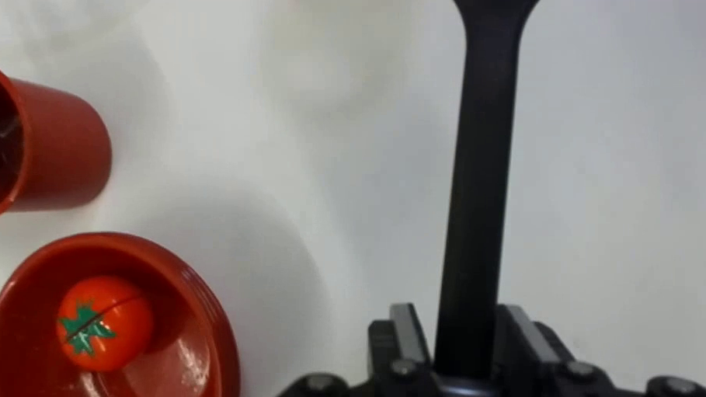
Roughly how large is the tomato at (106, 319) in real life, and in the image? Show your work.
Real span ≈ 5.5 cm
Edges: (106, 276), (106, 371)
Apparent span = 371 - 276 = 95 px
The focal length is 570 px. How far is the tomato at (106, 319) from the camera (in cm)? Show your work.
Depth = focal length · real span / apparent span = 570 · 5.5 / 95 = 33.0 cm
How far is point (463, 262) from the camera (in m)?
0.16
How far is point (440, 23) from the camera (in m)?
0.32
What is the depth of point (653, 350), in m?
0.31
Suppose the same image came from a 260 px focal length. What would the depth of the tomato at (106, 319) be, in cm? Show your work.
Depth = focal length · real span / apparent span = 260 · 5.5 / 95 = 15.1 cm
